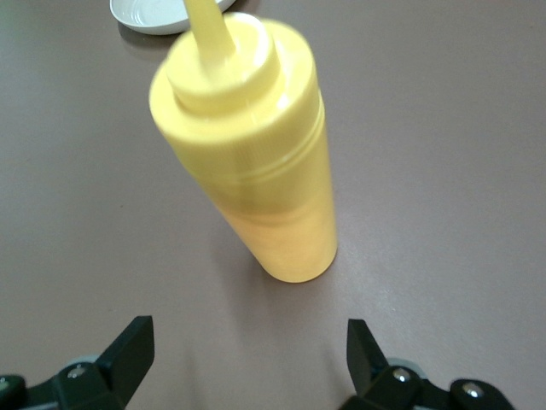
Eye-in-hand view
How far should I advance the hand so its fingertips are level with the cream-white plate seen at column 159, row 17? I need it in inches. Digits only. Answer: 11.9
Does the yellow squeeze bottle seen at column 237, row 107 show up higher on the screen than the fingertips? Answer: yes
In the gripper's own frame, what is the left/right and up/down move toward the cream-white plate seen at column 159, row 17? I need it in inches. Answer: 5.4 to the left, 10.8 up
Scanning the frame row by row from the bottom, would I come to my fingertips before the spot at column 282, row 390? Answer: no
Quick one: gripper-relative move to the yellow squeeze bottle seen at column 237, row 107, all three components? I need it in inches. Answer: 0.0 to the left, 3.8 up, 2.1 back
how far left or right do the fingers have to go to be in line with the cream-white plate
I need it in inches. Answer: 5.4 to the left
